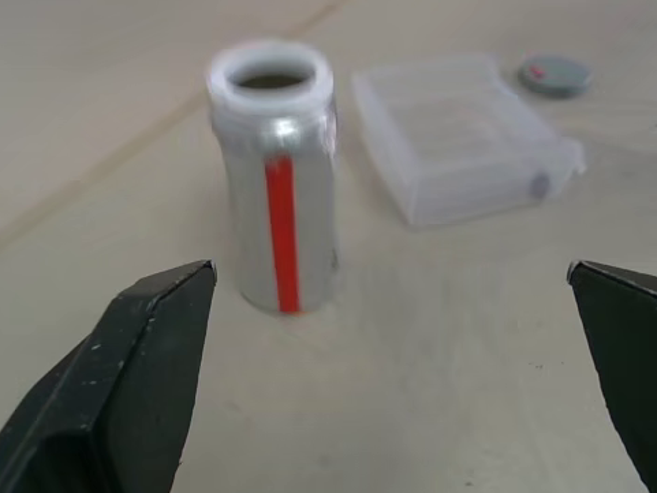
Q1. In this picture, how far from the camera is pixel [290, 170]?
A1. 0.193 meters.

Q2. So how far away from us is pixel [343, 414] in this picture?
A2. 0.204 meters.

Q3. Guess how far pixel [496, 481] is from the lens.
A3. 0.185 meters.

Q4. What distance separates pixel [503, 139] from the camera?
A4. 0.320 meters.

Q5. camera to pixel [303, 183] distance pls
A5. 0.199 meters.

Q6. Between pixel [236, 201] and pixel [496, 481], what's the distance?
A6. 0.139 meters.

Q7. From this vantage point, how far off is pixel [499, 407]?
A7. 0.205 meters.

